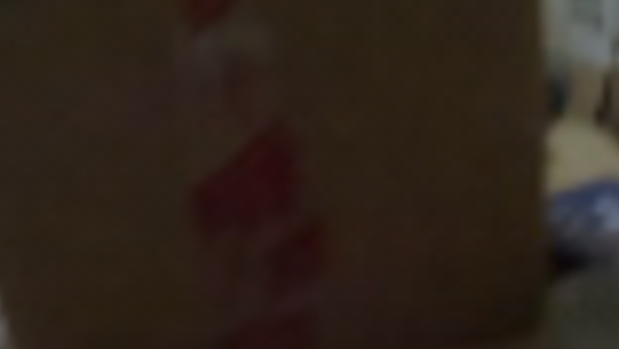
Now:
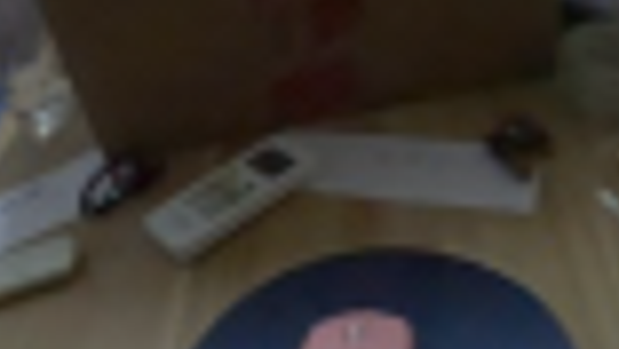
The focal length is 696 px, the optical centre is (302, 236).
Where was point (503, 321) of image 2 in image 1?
out of view
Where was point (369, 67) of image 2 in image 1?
[331, 323]
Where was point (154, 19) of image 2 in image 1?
[92, 254]
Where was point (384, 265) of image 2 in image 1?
out of view
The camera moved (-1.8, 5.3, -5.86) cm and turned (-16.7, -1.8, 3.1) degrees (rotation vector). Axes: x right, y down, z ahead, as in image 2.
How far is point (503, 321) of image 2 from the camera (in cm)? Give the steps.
Match in image 1: out of view, so can't triangulate
Depth ≈ 39.1 cm
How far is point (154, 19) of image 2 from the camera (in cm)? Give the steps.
Match in image 1: (92, 254)
Lens distortion: too large to triangulate
Depth ≈ 51.4 cm
